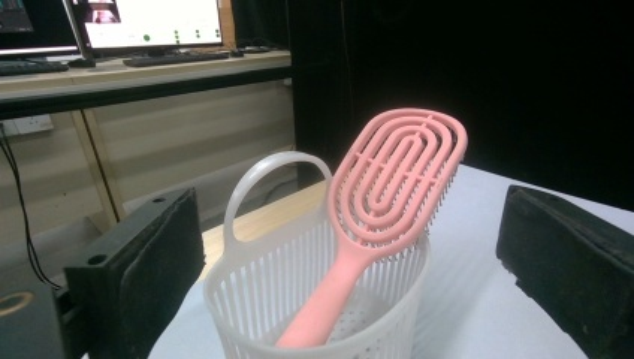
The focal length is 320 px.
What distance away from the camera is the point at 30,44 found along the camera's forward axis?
116.7cm

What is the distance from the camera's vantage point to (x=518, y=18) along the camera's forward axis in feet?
2.749

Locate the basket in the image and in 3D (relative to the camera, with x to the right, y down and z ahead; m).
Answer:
(259, 304), at (-0.037, 0.082, 0.211)

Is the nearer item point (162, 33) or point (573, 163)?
point (573, 163)

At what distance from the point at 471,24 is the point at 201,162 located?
114.3 centimetres

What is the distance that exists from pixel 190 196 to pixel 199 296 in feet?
0.741

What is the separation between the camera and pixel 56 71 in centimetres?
110.0

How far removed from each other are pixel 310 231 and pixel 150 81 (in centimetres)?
85.2

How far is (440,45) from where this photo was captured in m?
1.020

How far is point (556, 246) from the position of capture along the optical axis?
0.236 feet

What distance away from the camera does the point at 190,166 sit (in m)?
1.404

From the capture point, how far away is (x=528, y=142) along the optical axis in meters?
0.886

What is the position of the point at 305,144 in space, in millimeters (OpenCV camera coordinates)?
(-41, -142, 1334)

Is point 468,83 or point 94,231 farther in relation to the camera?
point 94,231

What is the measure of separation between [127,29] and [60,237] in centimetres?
92.2

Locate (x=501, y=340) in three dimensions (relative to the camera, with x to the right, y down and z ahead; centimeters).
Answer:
(13.9, 12.1, 24.0)

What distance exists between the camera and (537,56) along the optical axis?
2.696ft

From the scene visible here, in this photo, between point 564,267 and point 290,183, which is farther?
point 290,183
